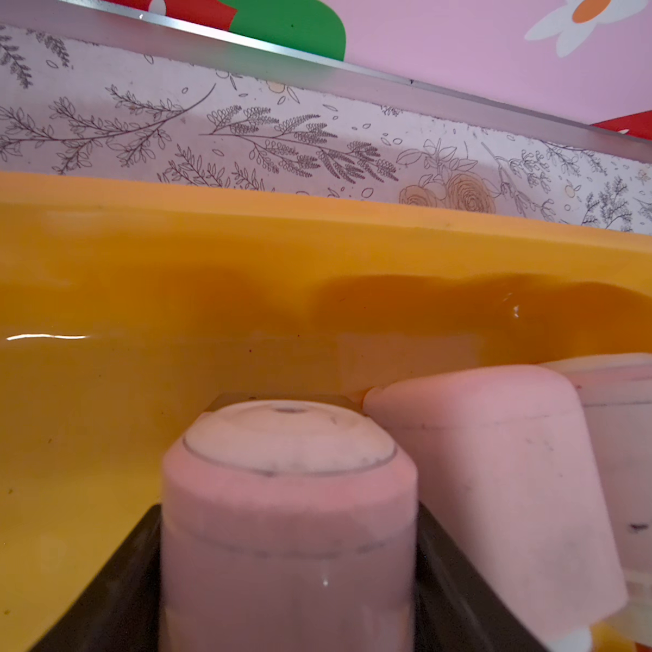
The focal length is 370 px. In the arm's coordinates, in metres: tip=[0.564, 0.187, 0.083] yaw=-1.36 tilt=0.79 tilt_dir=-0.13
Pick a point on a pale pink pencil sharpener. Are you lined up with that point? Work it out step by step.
Pale pink pencil sharpener: at (288, 491)
Going straight down, the gripper lands at: (280, 528)
Error right in the picture ≈ -0.012 m (measured in the arm's xy plane; from this camera angle, the point appears right of the landing spot)
Error up in the picture ≈ 0.014 m
Picture right, in the arm's axes = (cos(yaw), sin(yaw)) = (cos(-1.36), sin(-1.36)) = (0.209, -0.978)
Picture up, in the arm's axes = (-sin(yaw), cos(yaw)) = (0.978, 0.209)
Move = error right · picture right + error up · picture up = -0.012 · (0.209, -0.978) + 0.014 · (0.978, 0.209) = (0.011, 0.015) m
Goal = tip + move = (0.564, 0.187) + (0.011, 0.015) = (0.575, 0.202) m
Length of the move = √(0.011² + 0.015²) = 0.019 m
Lined up (within 0.02 m)? 0.019 < 0.02, so yes
